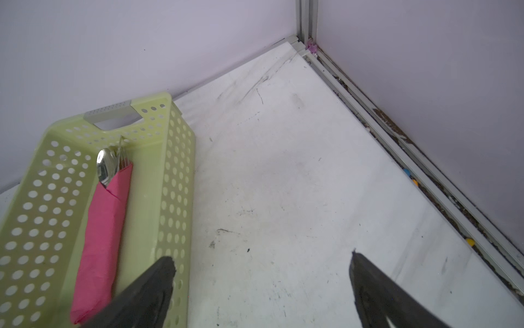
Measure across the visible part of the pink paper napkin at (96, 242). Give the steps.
True size ≈ 5.0 cm
Opposite edges: (84, 240), (118, 246)
Size in pixels = √((118 − 84)² + (246 − 240)²) = 35 px
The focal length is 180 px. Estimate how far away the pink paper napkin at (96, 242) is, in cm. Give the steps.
Distance = focal length × true size ÷ size in pixels = 180 × 5.0 ÷ 35 = 25.7 cm
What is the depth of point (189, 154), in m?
0.279
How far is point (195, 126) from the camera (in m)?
0.326
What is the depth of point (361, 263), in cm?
8.4
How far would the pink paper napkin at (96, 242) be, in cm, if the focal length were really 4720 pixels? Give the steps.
Distance = focal length × true size ÷ size in pixels = 4720 × 5.0 ÷ 35 = 674.3 cm
